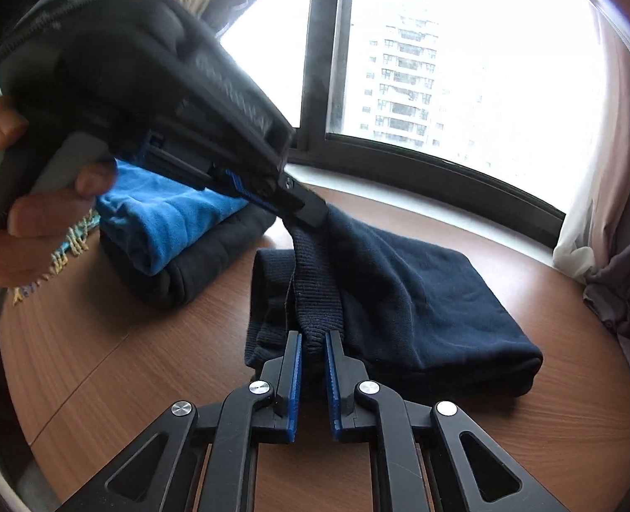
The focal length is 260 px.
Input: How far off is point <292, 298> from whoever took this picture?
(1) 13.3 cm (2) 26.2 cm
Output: (1)
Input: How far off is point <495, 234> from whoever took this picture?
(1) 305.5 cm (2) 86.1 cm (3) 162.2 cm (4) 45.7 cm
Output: (4)
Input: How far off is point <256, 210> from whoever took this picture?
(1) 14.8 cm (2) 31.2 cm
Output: (2)
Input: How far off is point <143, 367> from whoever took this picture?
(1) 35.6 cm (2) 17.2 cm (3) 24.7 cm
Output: (2)
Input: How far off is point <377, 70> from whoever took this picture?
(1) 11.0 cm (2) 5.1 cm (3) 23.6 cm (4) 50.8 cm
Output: (4)
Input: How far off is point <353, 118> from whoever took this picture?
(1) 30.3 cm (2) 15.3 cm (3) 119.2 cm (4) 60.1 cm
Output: (4)
